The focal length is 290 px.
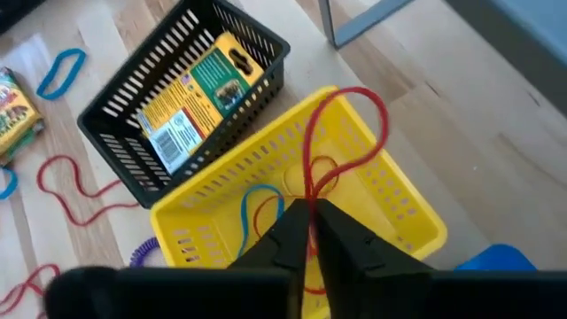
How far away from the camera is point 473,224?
0.196 metres

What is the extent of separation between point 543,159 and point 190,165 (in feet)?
0.801

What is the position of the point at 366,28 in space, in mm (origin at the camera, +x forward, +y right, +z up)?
(247, 71, 114)

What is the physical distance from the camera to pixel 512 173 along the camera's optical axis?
19.7 cm

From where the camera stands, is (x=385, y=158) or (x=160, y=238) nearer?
(x=385, y=158)

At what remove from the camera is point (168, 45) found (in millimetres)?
250

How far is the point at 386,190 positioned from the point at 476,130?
0.288 ft

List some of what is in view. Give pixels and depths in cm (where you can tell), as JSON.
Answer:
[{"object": "yellow basket", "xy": [389, 208], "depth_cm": 19.9}, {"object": "black basket", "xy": [133, 120], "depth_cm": 26.7}, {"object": "thin red band", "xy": [341, 141]}, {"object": "crayon box", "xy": [191, 112], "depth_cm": 24.6}]

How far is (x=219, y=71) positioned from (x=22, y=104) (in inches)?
10.01

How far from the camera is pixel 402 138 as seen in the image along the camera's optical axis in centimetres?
22.1

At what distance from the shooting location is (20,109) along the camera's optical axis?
1.062 ft

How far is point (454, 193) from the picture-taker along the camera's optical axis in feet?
0.667

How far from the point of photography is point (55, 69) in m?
0.338

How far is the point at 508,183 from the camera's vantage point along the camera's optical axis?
0.643 ft

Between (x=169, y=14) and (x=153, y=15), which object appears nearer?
(x=169, y=14)

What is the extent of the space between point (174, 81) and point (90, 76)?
139 mm

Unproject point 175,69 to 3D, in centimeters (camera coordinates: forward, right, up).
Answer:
(26.7, -10.1, 8.5)

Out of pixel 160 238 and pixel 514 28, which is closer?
pixel 514 28
